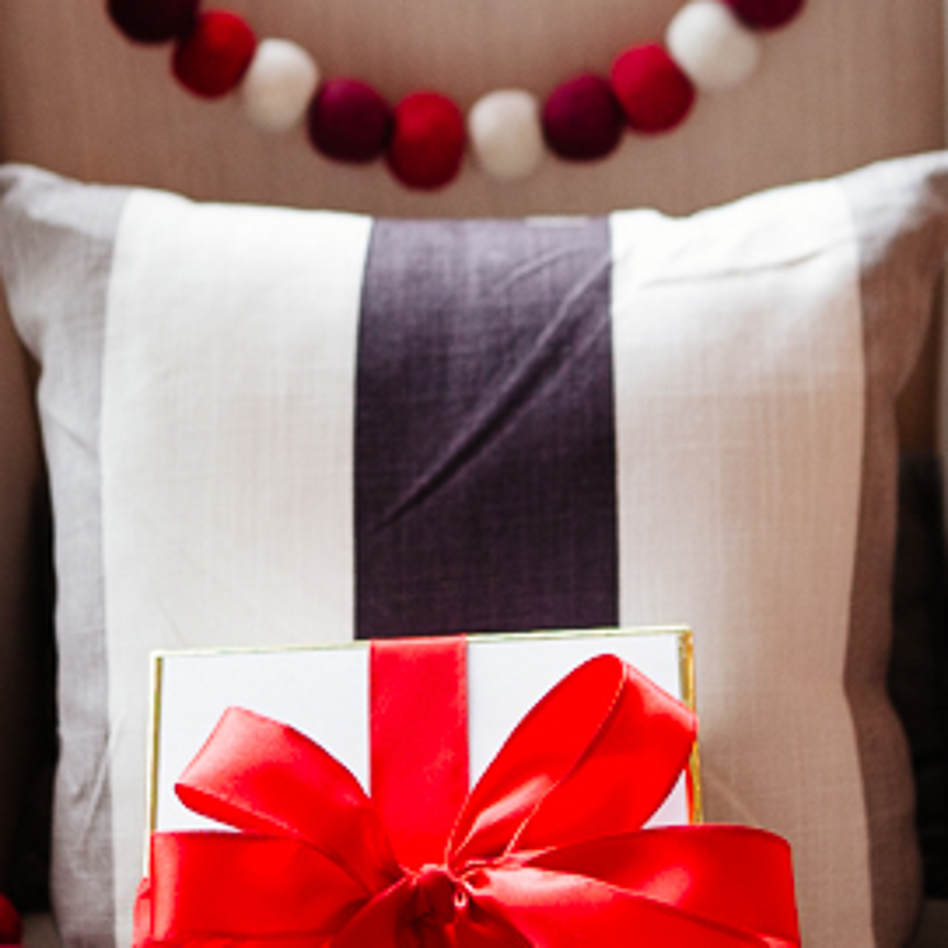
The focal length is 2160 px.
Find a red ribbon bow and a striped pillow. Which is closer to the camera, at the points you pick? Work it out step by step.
Red ribbon bow: pixel (460, 928), depth ≈ 83.9 cm
Striped pillow: pixel (491, 484), depth ≈ 98.2 cm
Depths: 83.9 < 98.2
Closer to the camera: red ribbon bow
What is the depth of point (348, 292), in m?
1.014
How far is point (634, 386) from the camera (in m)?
0.983
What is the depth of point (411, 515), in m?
0.983
